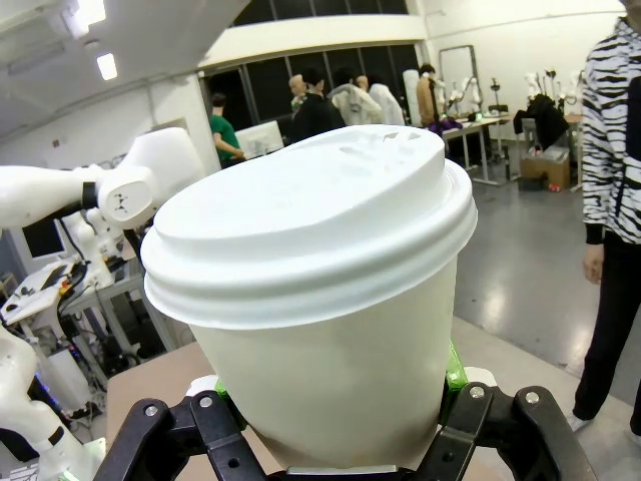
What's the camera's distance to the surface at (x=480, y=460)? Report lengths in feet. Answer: 1.5 feet
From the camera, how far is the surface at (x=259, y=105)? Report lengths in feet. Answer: 19.8 feet
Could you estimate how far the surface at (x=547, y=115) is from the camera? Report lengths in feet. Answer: 11.3 feet
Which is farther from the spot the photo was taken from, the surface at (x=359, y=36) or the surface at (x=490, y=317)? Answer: The surface at (x=359, y=36)
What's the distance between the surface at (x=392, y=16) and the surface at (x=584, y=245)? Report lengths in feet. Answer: 19.6 feet
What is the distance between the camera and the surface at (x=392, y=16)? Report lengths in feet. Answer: 20.4 feet
